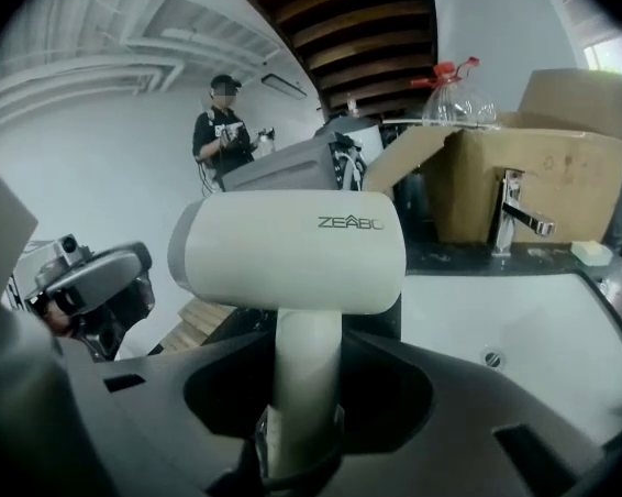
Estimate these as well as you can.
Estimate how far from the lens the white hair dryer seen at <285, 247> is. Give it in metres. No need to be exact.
0.07m
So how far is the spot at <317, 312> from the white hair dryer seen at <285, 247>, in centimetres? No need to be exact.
4cm
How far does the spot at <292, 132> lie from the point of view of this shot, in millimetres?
3210mm
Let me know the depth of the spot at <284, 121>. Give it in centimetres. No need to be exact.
295cm
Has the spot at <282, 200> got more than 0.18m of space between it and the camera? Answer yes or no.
No
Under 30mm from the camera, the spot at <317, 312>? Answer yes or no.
No
